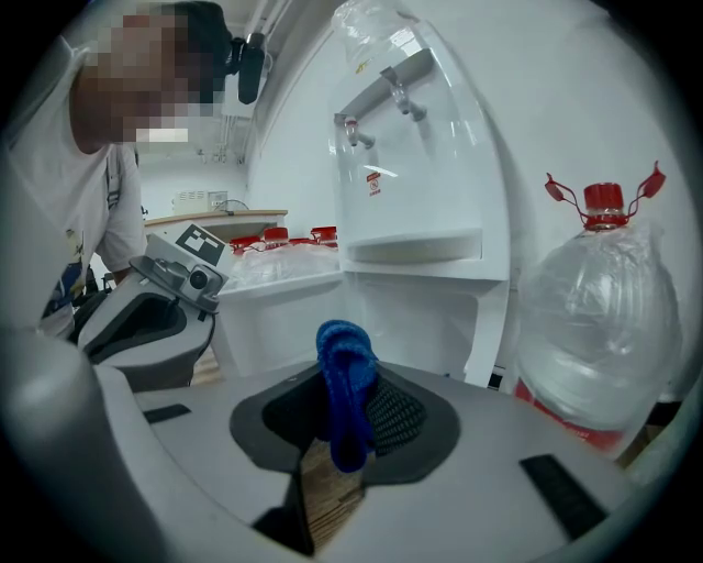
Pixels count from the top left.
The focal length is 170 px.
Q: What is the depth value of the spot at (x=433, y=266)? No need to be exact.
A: 22 cm
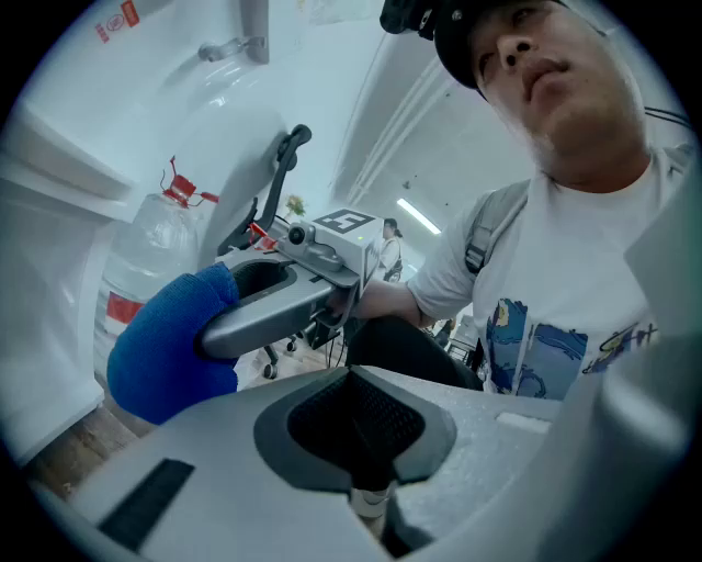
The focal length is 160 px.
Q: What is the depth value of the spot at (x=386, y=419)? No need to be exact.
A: 7 cm
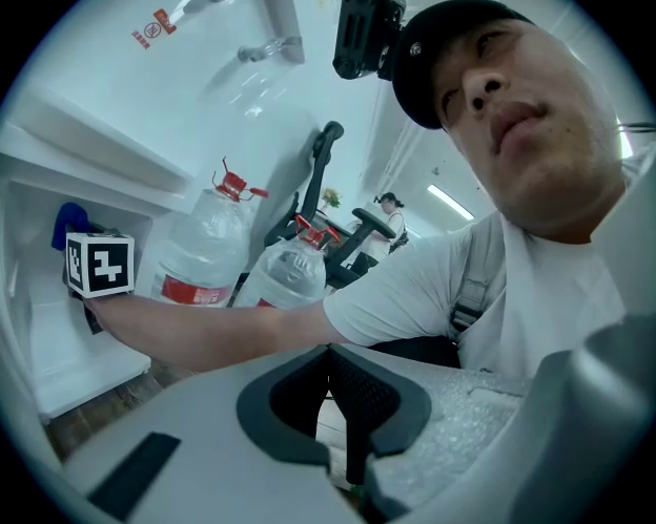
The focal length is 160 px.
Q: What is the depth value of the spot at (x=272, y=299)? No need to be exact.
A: 45 cm
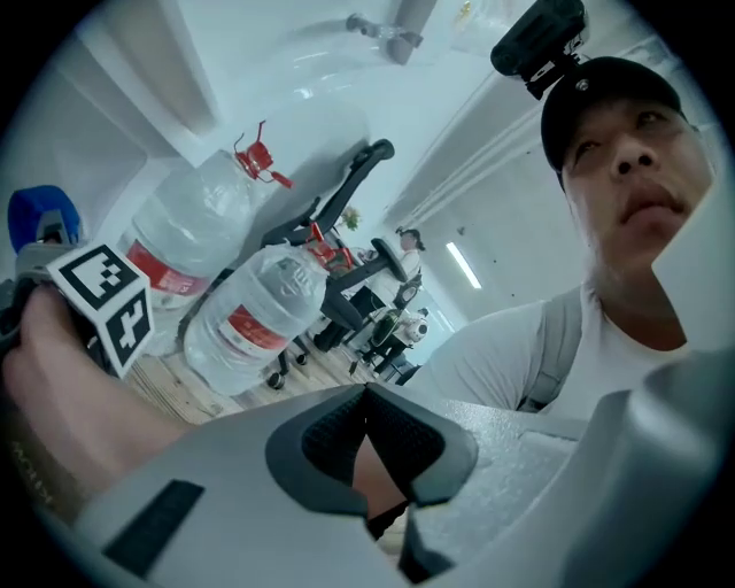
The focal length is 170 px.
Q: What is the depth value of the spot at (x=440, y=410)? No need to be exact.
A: 7 cm
